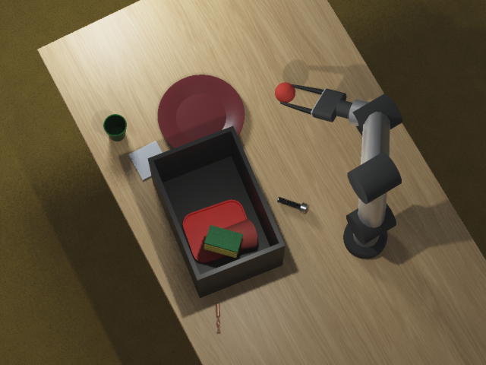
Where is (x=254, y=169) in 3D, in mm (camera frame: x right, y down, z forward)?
(33, -37, 3775)

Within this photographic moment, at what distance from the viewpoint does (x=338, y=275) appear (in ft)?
12.061

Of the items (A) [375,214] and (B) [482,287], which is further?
(B) [482,287]

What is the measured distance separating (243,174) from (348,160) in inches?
13.25

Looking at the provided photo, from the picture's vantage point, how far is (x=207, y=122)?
381.7 centimetres

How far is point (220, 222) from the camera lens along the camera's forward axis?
371.8cm

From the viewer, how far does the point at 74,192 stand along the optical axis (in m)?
4.384

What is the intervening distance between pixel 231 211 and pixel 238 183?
0.091 m

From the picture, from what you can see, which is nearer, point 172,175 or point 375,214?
point 375,214

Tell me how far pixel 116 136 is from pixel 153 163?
235mm

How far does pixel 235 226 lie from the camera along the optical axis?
11.878ft

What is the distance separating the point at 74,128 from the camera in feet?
14.625

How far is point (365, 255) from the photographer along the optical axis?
12.007 feet

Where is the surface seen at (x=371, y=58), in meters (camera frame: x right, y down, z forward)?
(0.463, -0.444, 4.543)

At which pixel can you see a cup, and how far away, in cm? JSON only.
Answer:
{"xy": [115, 127], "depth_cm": 381.1}

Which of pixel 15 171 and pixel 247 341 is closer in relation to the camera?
pixel 247 341

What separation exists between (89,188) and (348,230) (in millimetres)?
1105

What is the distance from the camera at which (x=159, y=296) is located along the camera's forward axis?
14.013 feet

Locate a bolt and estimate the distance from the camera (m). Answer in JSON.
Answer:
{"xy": [294, 204], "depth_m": 3.719}
